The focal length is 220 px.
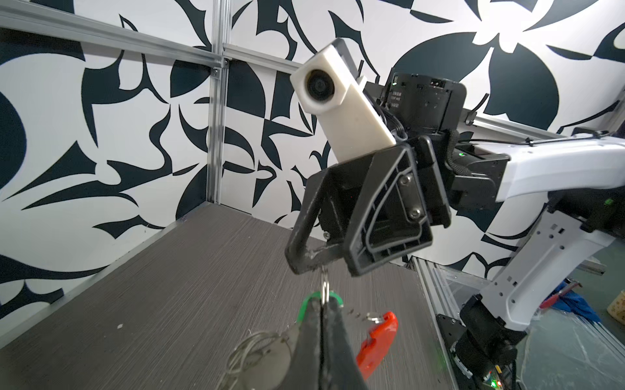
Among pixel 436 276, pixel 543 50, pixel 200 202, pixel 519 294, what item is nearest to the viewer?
pixel 519 294

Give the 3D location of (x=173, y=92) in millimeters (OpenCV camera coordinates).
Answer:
(-357, -214, 526)

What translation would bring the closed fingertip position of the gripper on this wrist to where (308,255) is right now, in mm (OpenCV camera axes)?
(-6, -15, 28)

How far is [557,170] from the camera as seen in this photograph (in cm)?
25.3

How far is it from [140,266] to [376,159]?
1.862ft

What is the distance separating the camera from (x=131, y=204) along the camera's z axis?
49.7 centimetres

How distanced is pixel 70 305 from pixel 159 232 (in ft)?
0.754

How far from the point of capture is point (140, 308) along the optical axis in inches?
15.65

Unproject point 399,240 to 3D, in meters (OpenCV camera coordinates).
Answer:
(0.047, 0.030, 0.129)

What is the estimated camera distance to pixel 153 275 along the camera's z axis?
46.1 cm

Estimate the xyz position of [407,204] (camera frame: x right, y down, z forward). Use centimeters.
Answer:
(5.7, 1.1, 14.3)

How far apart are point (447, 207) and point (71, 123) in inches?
21.58

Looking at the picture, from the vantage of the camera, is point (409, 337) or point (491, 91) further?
point (491, 91)

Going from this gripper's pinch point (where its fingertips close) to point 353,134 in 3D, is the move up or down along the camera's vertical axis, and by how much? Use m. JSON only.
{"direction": "up", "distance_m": 0.089}

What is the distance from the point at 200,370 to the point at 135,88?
500 millimetres

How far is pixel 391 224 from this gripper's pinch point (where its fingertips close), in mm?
77

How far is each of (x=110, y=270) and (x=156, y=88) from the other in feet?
1.250

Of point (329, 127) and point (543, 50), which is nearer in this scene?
point (329, 127)

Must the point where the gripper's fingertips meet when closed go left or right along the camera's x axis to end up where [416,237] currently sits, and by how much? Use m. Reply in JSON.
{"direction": "right", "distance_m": 0.060}

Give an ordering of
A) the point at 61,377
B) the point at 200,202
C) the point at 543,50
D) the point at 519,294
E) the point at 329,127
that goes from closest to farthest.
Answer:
the point at 329,127
the point at 61,377
the point at 519,294
the point at 543,50
the point at 200,202

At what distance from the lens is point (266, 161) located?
28.52 inches

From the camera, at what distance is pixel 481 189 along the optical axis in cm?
22.4

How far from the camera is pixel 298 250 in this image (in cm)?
11.9

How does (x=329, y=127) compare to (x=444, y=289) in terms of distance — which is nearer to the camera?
(x=329, y=127)

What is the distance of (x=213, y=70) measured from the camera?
0.629 m

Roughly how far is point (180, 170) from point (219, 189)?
17.2cm

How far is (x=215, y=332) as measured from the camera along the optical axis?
0.392 meters
